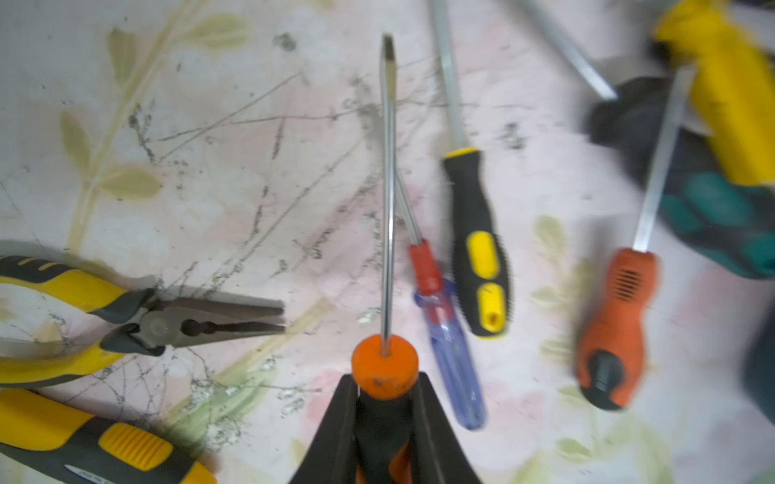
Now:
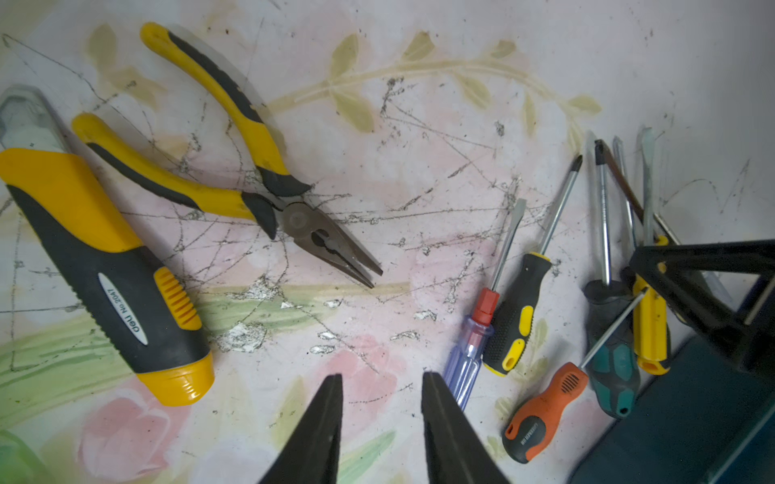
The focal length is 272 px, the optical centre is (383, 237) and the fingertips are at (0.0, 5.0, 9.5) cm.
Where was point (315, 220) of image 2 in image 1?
[171, 317]
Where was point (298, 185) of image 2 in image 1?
[134, 298]
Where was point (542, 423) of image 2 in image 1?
[613, 355]
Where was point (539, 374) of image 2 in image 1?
[588, 283]
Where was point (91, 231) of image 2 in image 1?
[38, 440]
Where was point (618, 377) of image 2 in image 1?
[723, 227]
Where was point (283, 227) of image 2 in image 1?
[154, 342]
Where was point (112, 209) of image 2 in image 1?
[50, 410]
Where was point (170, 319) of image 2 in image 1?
[133, 469]
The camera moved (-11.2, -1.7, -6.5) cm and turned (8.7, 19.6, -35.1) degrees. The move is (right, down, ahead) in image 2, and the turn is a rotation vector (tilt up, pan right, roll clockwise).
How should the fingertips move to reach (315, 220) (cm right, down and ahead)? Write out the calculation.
Same point in image 1: (171, 317)
Lens distortion: small
With the camera's turn undone = (171, 317) rotated by (-8.7, -19.6, 35.1) degrees = (-80, 162)
Parallax in x = -80 - 315 = -395 px
Pixels from centre = -80 - 383 = -463 px
Depth = (focal length · move right - pixels from centre · move ahead) / parallax = (272 · (-11.2) - (-463) · (-6.5)) / (-395) = (-3046.4 - 3009.5) / (-395) = -6055.9 / (-395) = 15.3 cm
Right of the camera = (x - centre x) · depth / focal length = (315 - 383) · 15.3 / 272 = -3.8 cm
Down from the camera = (y - centre y) · depth / focal length = (220 - 237) · 15.3 / 272 = -1.0 cm
From the fingertips = (right, down, depth) - fingertips = (-3.8, -1.0, 15.3) - (0.0, 5.0, 9.5) = (-3.8, -6.0, 5.8) cm
Between the fingers? no
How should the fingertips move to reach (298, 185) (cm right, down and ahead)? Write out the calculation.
Same point in image 1: (134, 298)
Lens distortion: small
With the camera's turn undone = (134, 298) rotated by (-8.7, -19.6, 35.1) degrees = (-123, 101)
Parallax in x = -123 - 298 = -421 px
Pixels from centre = -123 - 383 = -506 px
Depth = (focal length · move right - pixels from centre · move ahead) / parallax = (272 · (-11.2) - (-506) · (-6.5)) / (-421) = (-3046.4 - 3289) / (-421) = -6335.4 / (-421) = 15.0 cm
Right of the camera ≈ -4.7 cm
Down from the camera ≈ -2.7 cm
From the fingertips = (right, down, depth) - fingertips = (-4.7, -2.7, 15.0) - (0.0, 5.0, 9.5) = (-4.7, -7.7, 5.5) cm
Between the fingers? no
